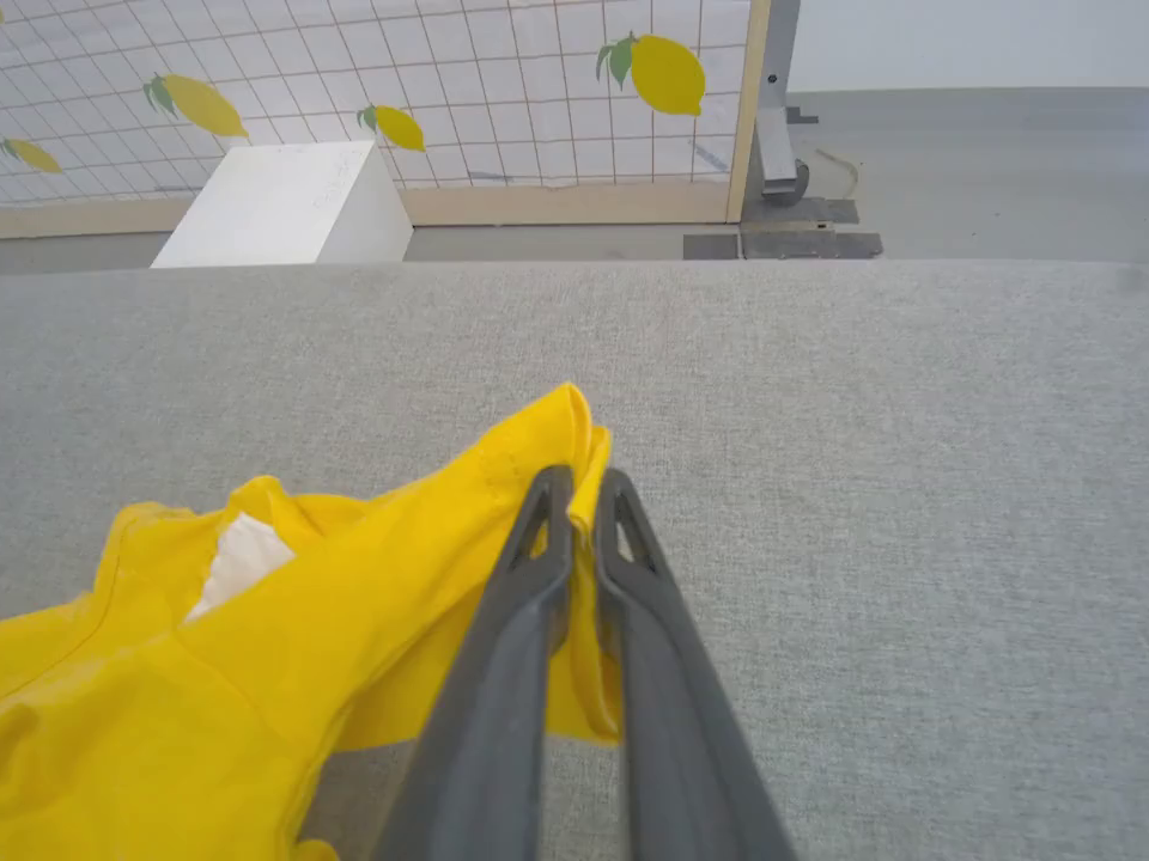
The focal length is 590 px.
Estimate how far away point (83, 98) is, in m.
0.76
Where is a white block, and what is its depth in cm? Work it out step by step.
Pixel: (297, 205)
Edges: (190, 206), (399, 200)
Apparent size = √((399 − 190)² + (206 − 200)²) = 209 px
Real size ≈ 26.5 cm
Depth = focal length × real size / apparent size = 590 × 26.5 / 209 = 74.8 cm
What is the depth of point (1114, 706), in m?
0.16
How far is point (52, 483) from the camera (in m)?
0.25
